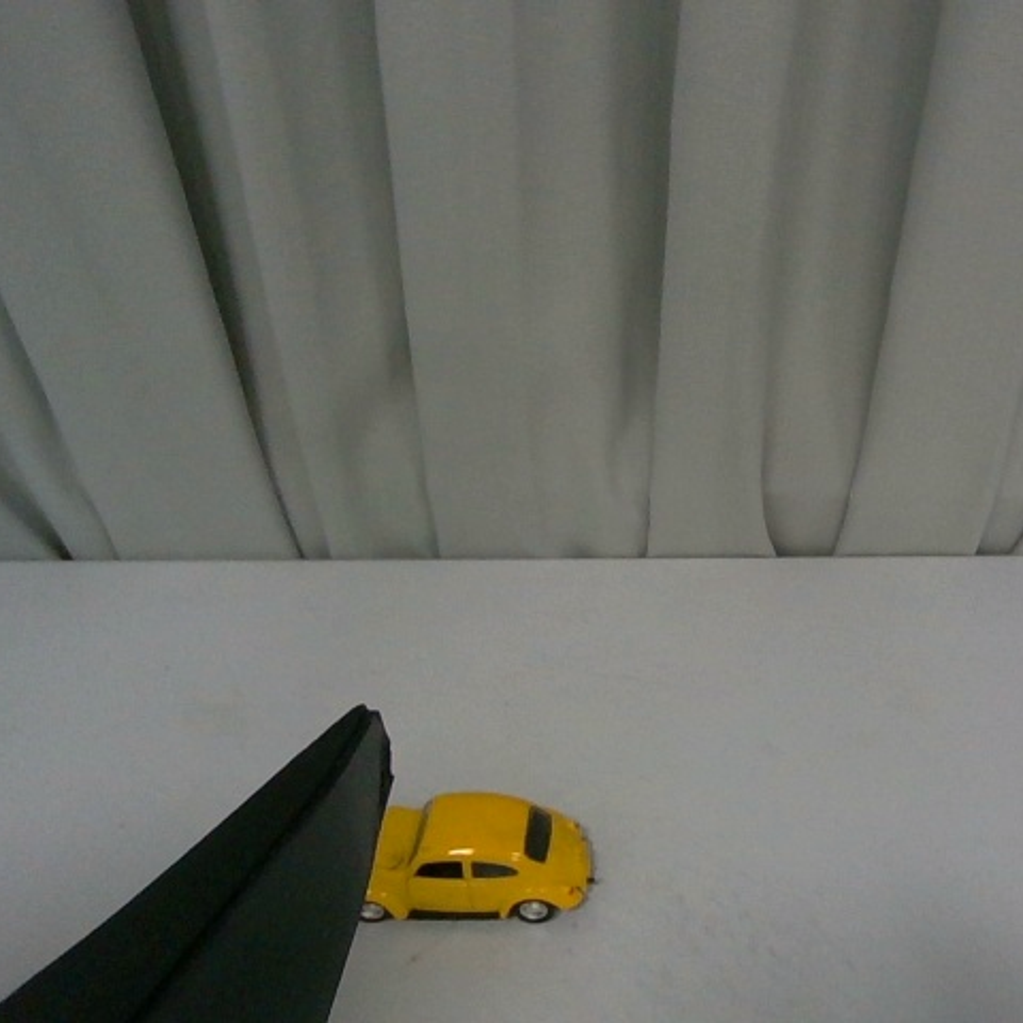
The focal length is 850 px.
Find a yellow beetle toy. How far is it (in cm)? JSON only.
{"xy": [474, 857], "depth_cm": 33.3}
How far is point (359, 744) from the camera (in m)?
0.091
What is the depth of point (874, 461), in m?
0.507
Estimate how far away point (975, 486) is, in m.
0.515
